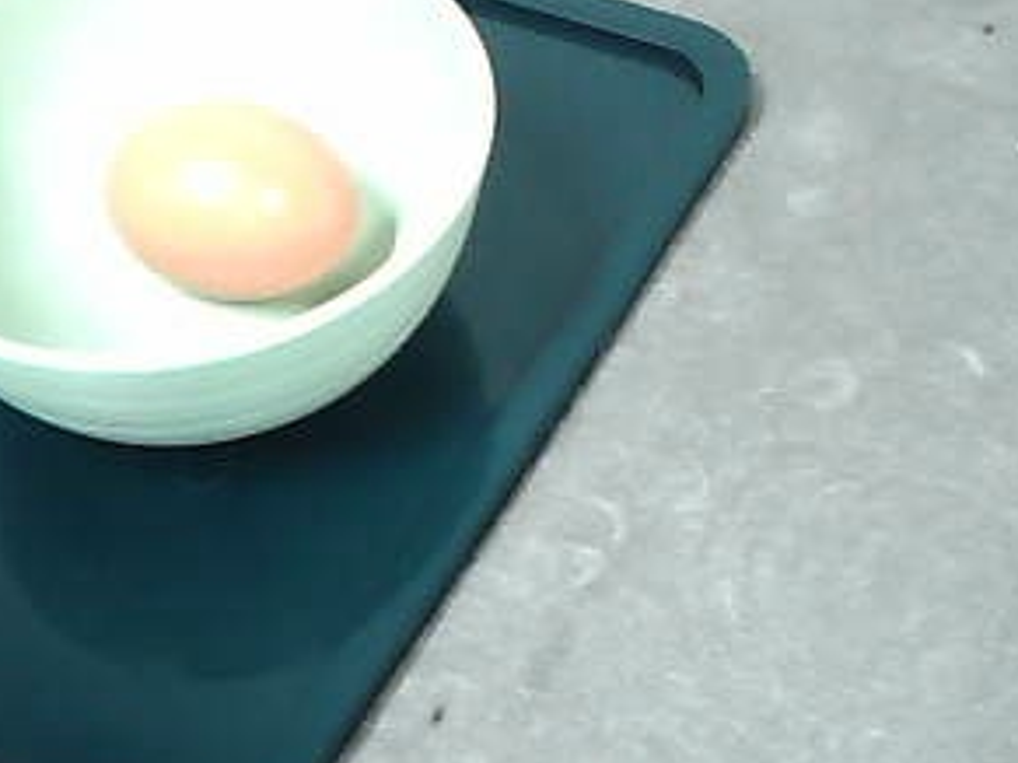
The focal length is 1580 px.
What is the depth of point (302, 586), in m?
0.328
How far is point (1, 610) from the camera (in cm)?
33.1
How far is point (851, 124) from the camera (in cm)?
39.2
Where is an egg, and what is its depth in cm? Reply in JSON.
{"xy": [236, 204], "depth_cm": 33.8}
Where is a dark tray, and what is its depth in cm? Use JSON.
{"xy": [96, 649], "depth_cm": 32.4}
